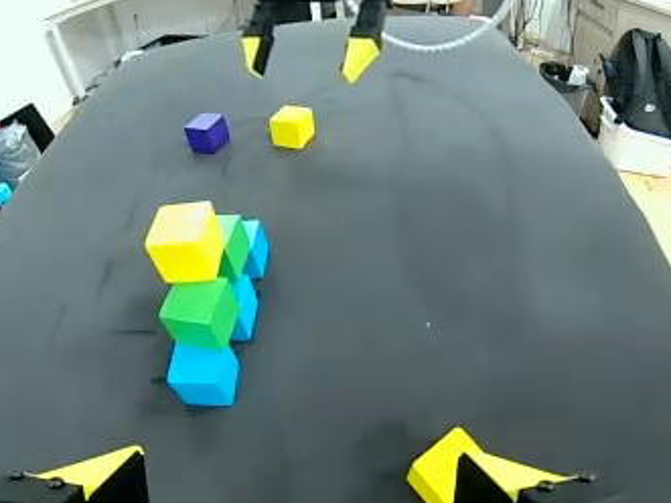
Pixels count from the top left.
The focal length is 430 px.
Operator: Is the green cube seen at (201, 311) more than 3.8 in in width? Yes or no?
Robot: No
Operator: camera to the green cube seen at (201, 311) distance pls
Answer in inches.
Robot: Approximately 8.4 in.
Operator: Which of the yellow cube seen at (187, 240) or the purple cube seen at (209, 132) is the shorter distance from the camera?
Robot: Closer: the yellow cube
